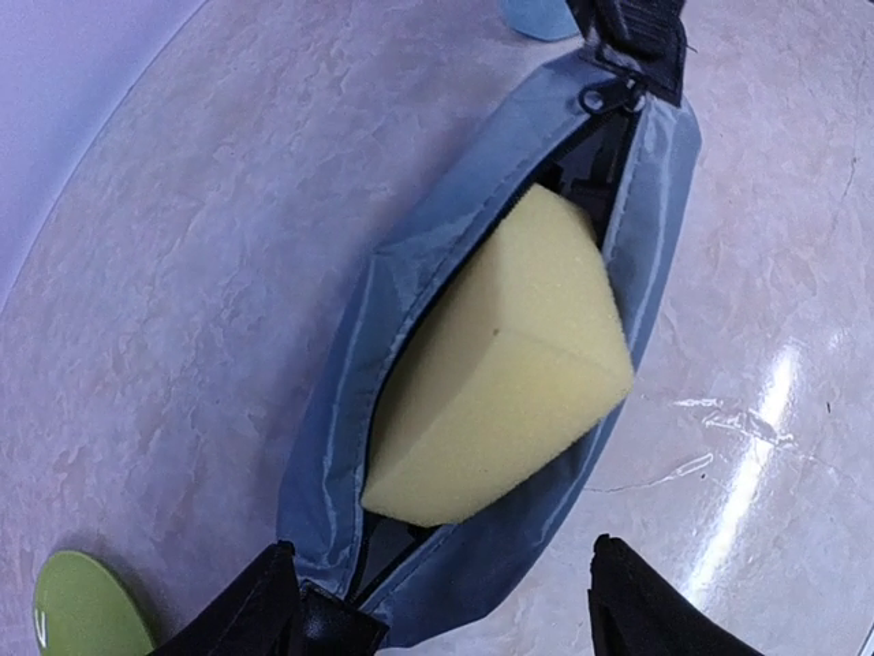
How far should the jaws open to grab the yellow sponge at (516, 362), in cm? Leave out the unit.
4.7
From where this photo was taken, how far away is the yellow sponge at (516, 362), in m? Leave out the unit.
0.091
